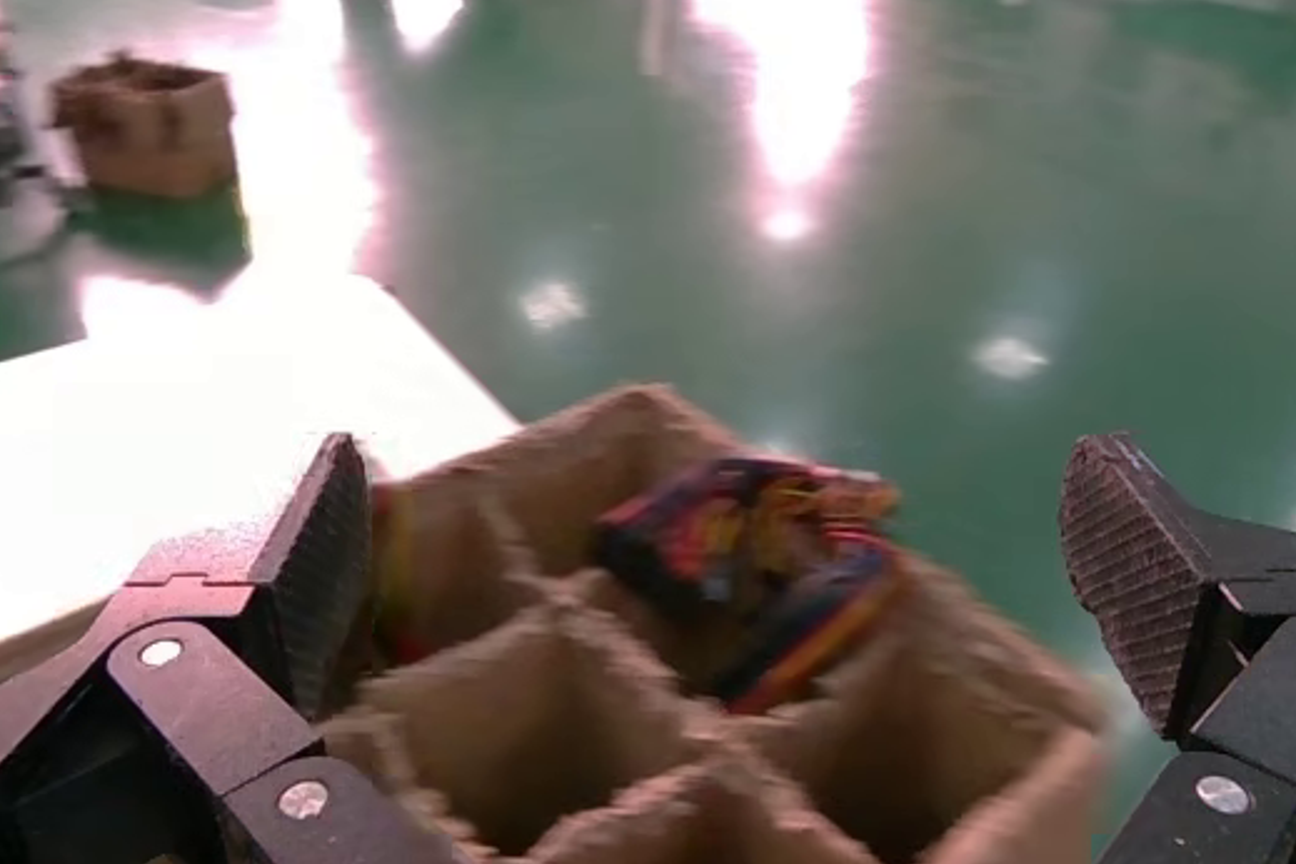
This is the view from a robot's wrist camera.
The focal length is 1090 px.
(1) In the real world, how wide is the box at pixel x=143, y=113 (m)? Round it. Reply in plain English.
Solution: About 0.4 m.
